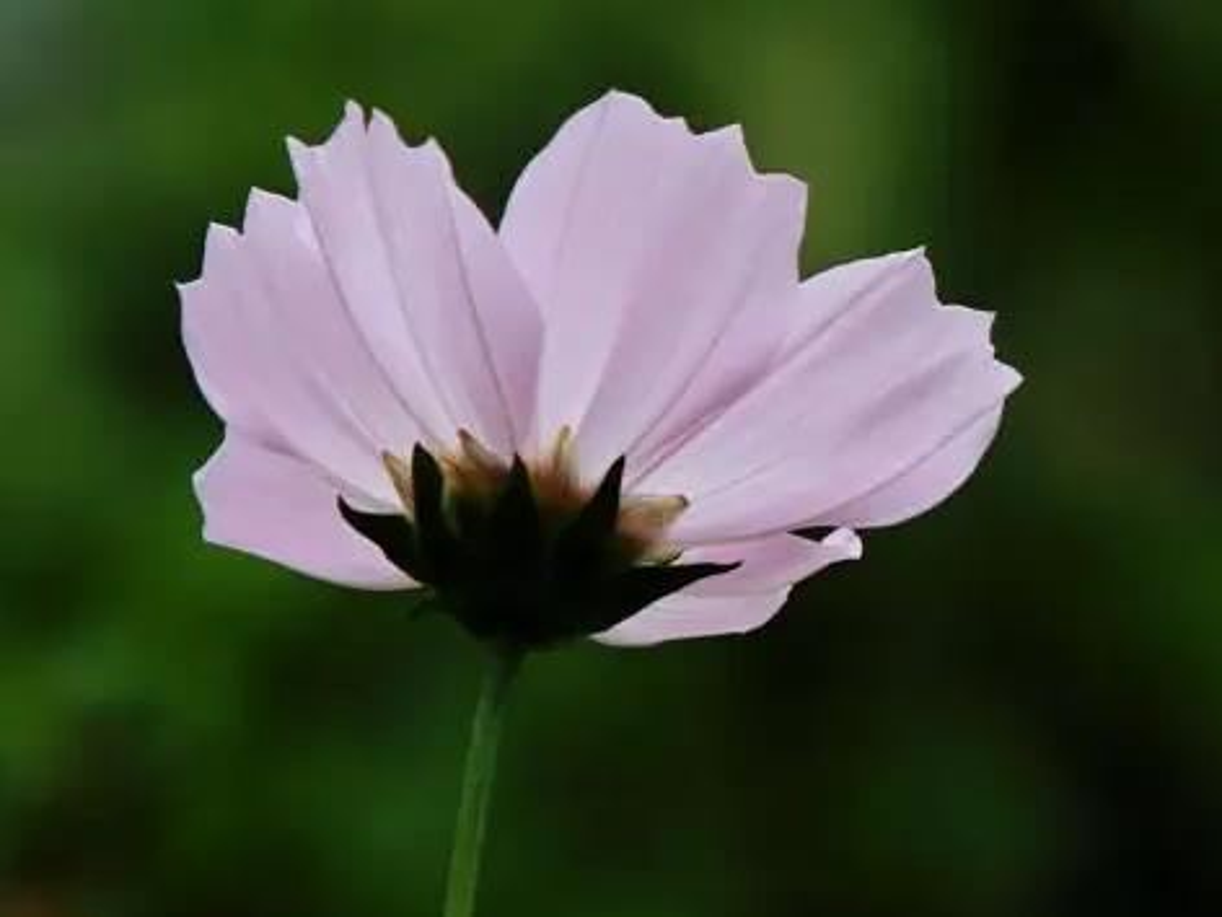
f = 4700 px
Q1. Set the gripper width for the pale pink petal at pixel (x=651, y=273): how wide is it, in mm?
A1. 22 mm.

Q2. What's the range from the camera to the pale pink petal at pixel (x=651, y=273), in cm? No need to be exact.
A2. 37 cm.

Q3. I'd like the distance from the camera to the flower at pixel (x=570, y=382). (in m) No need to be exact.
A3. 0.38 m.

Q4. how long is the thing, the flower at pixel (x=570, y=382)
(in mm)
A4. 64 mm.

